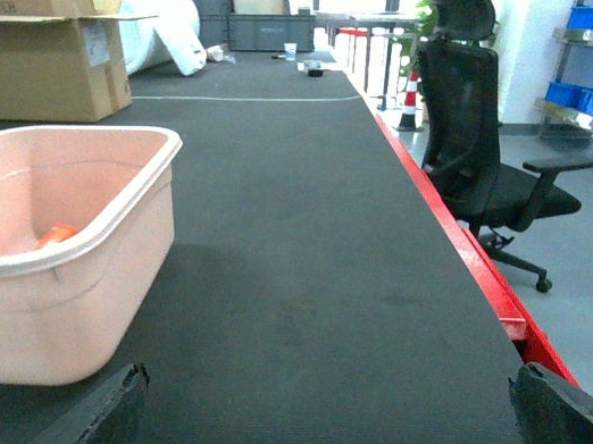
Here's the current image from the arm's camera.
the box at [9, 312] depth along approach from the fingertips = 18 centimetres
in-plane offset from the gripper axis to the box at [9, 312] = Left by 20 centimetres, down by 11 centimetres
